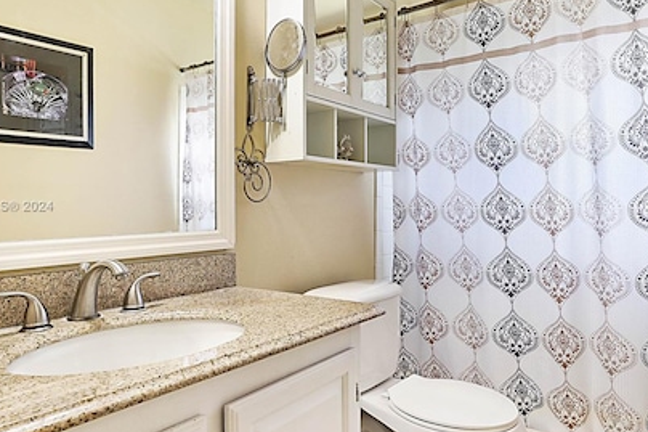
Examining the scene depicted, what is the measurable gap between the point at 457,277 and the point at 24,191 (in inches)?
61.8

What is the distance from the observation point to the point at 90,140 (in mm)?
1187

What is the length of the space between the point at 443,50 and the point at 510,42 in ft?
0.95

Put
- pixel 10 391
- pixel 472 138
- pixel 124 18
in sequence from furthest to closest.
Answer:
pixel 472 138, pixel 124 18, pixel 10 391

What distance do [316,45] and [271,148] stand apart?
14.4 inches

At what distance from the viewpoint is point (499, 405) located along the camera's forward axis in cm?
147

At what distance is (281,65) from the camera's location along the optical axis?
1515mm

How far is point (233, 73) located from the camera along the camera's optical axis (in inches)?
57.4

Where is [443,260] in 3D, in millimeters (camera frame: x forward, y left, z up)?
(2048, -529, -194)

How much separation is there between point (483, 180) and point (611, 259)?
22.1 inches

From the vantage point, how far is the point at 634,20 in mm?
1619

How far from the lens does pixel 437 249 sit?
6.77 feet

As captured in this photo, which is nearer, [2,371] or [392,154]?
[2,371]

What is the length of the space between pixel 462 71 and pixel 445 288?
3.08 feet

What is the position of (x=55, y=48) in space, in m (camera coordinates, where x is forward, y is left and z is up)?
(1.12, 0.60, 0.38)

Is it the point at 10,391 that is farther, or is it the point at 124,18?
the point at 124,18

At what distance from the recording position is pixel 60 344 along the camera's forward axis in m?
0.96

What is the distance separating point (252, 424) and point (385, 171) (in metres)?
1.42

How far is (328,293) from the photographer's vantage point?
65.6 inches

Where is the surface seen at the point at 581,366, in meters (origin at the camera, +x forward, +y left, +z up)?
(1.77, -1.00, -0.58)

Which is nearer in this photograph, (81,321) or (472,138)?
(81,321)

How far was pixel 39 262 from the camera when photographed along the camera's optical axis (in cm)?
108

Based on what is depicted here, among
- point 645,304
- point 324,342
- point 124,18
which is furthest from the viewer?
point 645,304
